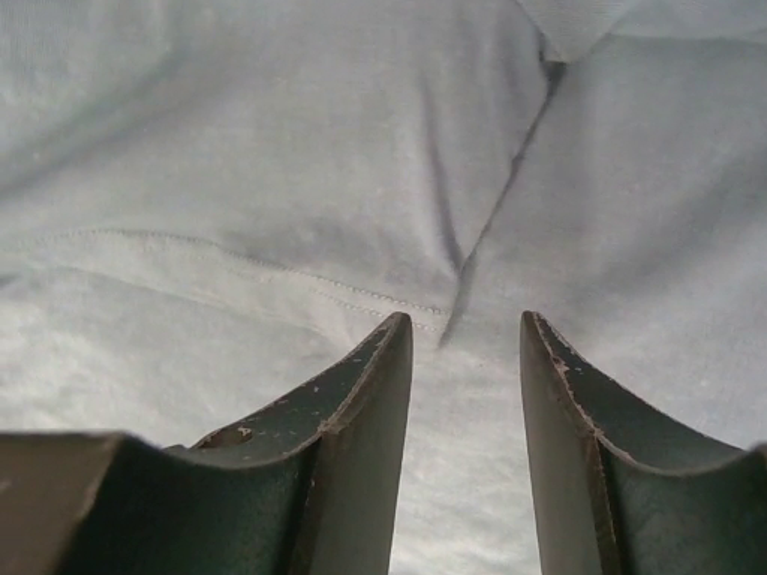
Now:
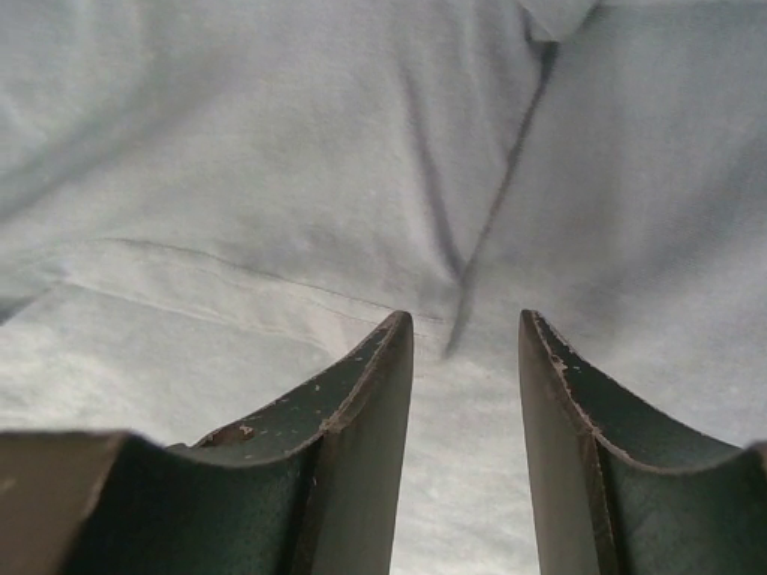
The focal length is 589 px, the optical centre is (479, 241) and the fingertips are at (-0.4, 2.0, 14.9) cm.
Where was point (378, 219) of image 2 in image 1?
[383, 215]
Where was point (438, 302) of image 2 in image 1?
[437, 294]
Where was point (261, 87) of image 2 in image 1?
[278, 85]
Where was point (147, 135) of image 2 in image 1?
[156, 123]
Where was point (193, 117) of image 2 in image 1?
[206, 109]
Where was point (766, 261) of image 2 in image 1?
[740, 268]
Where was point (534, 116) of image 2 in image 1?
[538, 127]
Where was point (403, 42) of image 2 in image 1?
[423, 53]
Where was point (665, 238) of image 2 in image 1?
[653, 244]
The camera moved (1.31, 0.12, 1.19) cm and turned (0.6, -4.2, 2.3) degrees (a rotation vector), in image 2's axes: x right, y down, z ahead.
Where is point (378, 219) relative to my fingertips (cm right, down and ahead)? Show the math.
In image 1: (383, 215)
Lens distortion: small
With the camera's turn undone = (383, 215) rotated by (-0.6, 4.2, -2.3) degrees = (426, 224)
Disparity in x = 426 - 378 = 48 px
Pixels from centre = 426 - 479 = -53 px
Depth = (focal length * move right - pixels from centre * move ahead) / disparity = (589 * 1.31 - (-53) * 1.19) / 48 = (771.59 - (-63.07)) / 48 = 834.66 / 48 = 17.4 cm
Right of the camera = (x - centre x) * depth / focal length = (378 - 479) * 17.4 / 589 = -3.0 cm
Down from the camera = (y - centre y) * depth / focal length = (219 - 241) * 17.4 / 589 = -0.6 cm
From the fingertips = (right, down, depth) - fingertips = (-3.0, -0.6, 17.4) - (-0.4, 2.0, 14.9) = (-2.6, -2.6, 2.5) cm
Between the fingers? no
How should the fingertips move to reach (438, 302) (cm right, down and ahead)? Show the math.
In image 1: (437, 294)
Lens distortion: small
With the camera's turn undone = (437, 294) rotated by (-0.6, 4.2, -2.3) degrees = (482, 301)
Disparity in x = 482 - 438 = 44 px
Pixels from centre = 482 - 479 = 3 px
Depth = (focal length * move right - pixels from centre * move ahead) / disparity = (589 * 1.31 - 3 * 1.19) / 44 = (771.59 - 3.57) / 44 = 768.02 / 44 = 17.5 cm
Right of the camera = (x - centre x) * depth / focal length = (438 - 479) * 17.5 / 589 = -1.2 cm
Down from the camera = (y - centre y) * depth / focal length = (302 - 241) * 17.5 / 589 = 1.8 cm
From the fingertips = (right, down, depth) - fingertips = (-1.2, 1.8, 17.5) - (-0.4, 2.0, 14.9) = (-0.8, -0.2, 2.6) cm
Between the fingers? no
